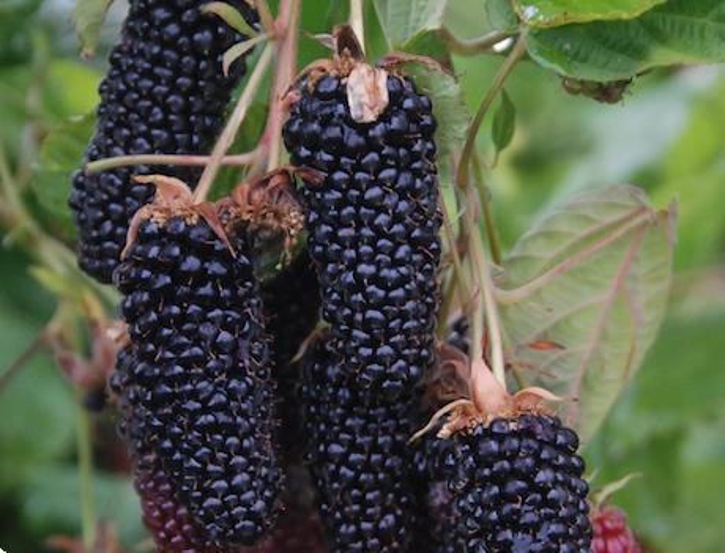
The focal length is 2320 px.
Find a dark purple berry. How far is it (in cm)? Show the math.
Pixel: (199, 374)
Edge pixels: (171, 216), (234, 544)
Apparent span = sqrt((234 - 171)^2 + (544 - 216)^2) = 334 px
True span ≈ 4.7 cm
Distance from the camera = focal length * true span / apparent span = 2320 * 4.7 / 334 = 32.6 cm
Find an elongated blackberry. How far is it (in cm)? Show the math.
Pixel: (372, 221)
Edge pixels: (347, 51), (394, 397)
Apparent span = sqrt((394 - 347)^2 + (397 - 51)^2) = 349 px
True span ≈ 4.9 cm
Distance from the camera = focal length * true span / apparent span = 2320 * 4.9 / 349 = 32.6 cm
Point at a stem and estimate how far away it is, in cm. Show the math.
Pixel: (486, 306)
Edge pixels: (470, 194), (503, 388)
Apparent span = sqrt((503 - 470)^2 + (388 - 194)^2) = 197 px
True span ≈ 3.0 cm
Distance from the camera = focal length * true span / apparent span = 2320 * 3.0 / 197 = 35.3 cm
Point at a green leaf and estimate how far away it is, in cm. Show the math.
Pixel: (588, 296)
Edge pixels: (566, 419), (620, 186)
Apparent span = sqrt((620 - 566)^2 + (419 - 186)^2) = 239 px
True span ≈ 4.0 cm
Distance from the camera = focal length * true span / apparent span = 2320 * 4.0 / 239 = 38.8 cm
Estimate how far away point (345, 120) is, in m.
0.326
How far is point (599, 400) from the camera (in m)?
0.387
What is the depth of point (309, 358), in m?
0.352
